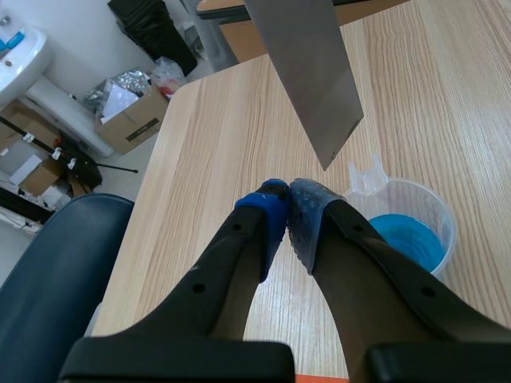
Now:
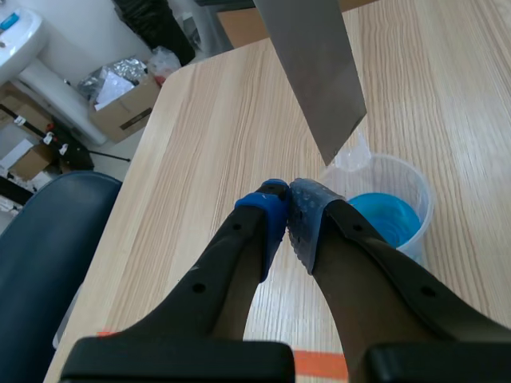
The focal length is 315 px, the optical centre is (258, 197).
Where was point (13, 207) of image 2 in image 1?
[26, 224]
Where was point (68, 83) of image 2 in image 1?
[73, 97]
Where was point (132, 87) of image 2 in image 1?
[136, 99]
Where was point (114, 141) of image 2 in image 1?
[121, 153]
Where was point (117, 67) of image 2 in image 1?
[121, 79]
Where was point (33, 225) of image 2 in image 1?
[49, 249]
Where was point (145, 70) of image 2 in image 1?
[149, 81]
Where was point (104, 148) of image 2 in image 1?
[111, 160]
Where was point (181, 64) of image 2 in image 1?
[184, 73]
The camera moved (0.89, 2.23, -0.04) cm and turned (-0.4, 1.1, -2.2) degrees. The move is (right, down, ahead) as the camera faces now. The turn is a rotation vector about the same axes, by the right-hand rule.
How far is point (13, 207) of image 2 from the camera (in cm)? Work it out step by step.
In image 1: (26, 224)
Lens distortion: small
Corrected for the turn = (26, 224) rotated by (0.4, -1.1, 2.2) degrees = (16, 213)
Parallax in y = 213 - 207 = 6 px, too small to triangulate
Estimated depth ≈ 155.0 cm
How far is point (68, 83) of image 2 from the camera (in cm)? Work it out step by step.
In image 1: (73, 97)
Lens distortion: small
Corrected for the turn = (73, 97) rotated by (0.4, -1.1, 2.2) degrees = (68, 86)
Parallax in y = 86 - 83 = 3 px, too small to triangulate
Estimated depth ≈ 213.3 cm
